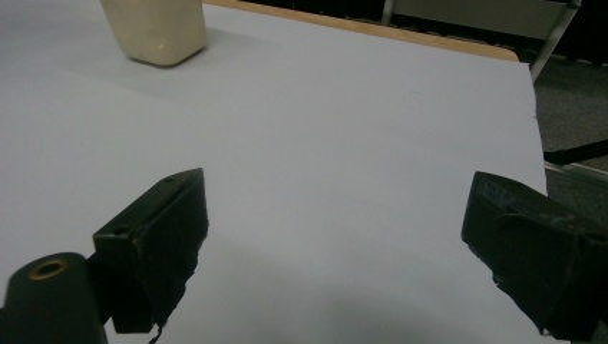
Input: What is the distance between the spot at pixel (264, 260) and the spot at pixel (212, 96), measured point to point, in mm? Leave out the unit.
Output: 190
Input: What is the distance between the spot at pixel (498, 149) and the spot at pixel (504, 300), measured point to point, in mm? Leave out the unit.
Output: 137
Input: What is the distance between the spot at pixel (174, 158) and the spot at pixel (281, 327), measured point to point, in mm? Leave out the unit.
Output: 155
